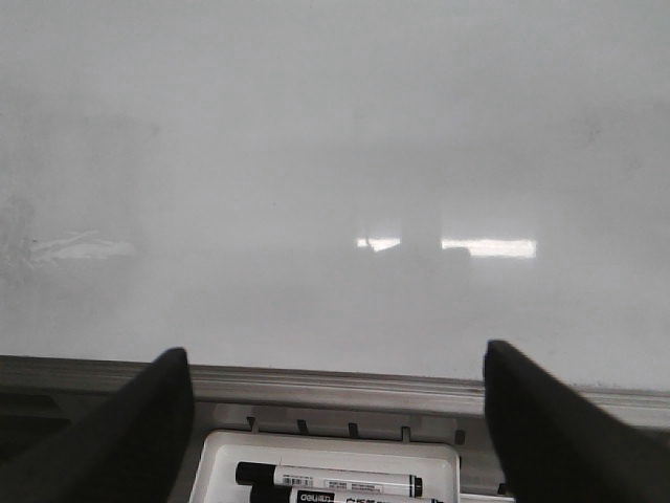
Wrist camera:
Along its own axes, the gripper should go toward the marker located at 249,474 by 2.6 inches left and 9.4 inches down.
